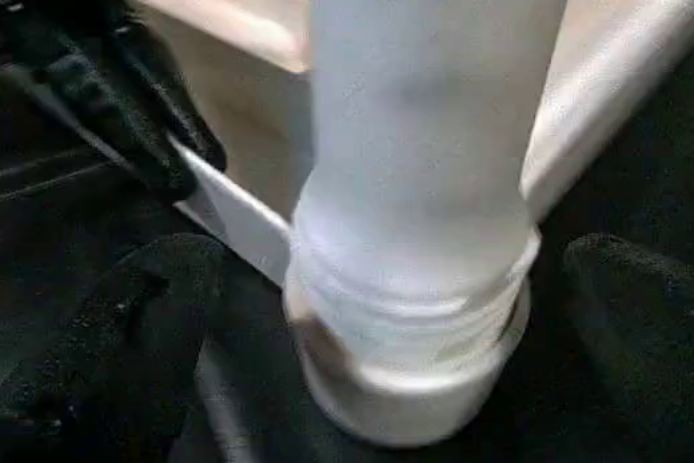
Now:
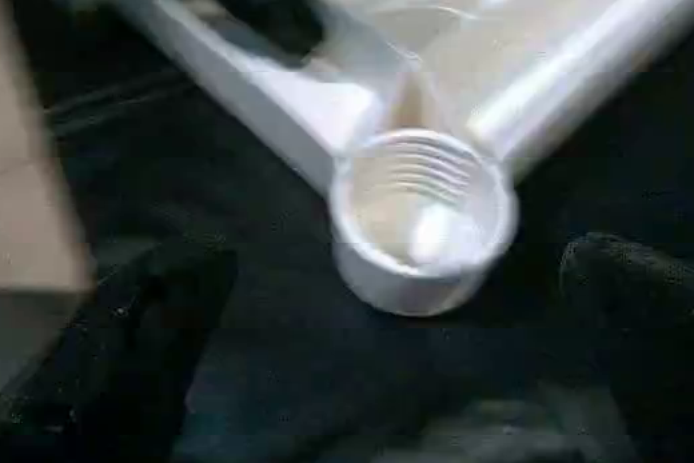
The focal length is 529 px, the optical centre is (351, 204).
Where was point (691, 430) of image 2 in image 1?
on the gripper
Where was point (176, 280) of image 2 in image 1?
on the gripper
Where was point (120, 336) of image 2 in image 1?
on the gripper
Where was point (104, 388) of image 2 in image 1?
on the gripper
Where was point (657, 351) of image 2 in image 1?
on the gripper
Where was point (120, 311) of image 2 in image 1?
on the gripper
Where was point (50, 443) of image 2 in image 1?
on the gripper
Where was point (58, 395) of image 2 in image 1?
on the gripper
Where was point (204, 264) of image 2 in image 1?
on the gripper
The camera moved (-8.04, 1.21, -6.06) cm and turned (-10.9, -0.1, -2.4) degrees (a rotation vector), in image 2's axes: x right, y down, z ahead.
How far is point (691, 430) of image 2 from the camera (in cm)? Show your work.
Same point in image 1: it moves with the camera, so can't triangulate
Depth by eye ≈ 6.3 cm
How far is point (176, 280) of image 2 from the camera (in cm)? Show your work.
Same point in image 1: it moves with the camera, so can't triangulate
Depth by eye ≈ 8.3 cm
